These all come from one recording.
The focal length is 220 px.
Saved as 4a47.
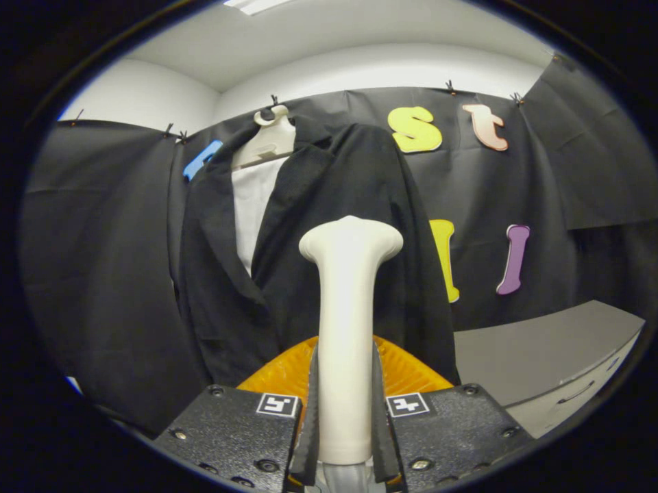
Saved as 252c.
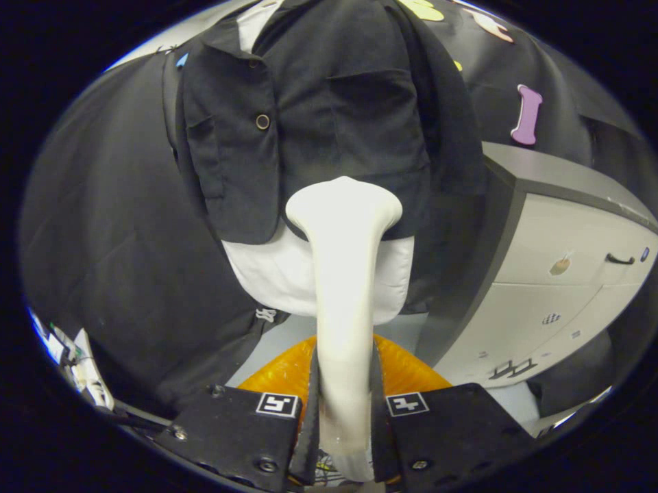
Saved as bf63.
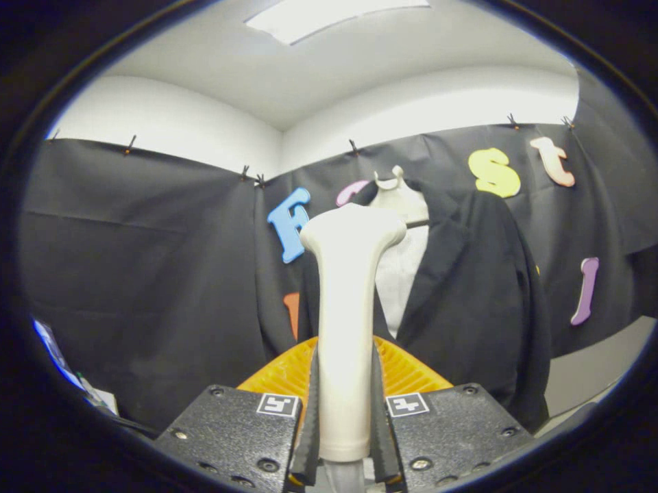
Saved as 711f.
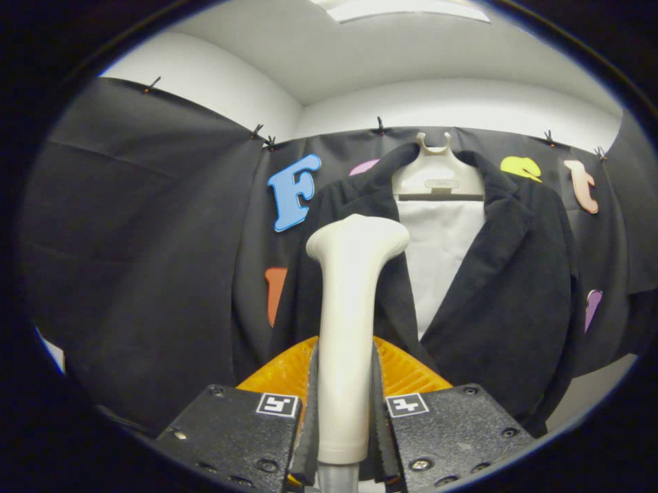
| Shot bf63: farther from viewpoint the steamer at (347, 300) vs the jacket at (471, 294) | The jacket. |
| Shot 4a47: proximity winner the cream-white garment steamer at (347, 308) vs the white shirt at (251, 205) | The cream-white garment steamer. |
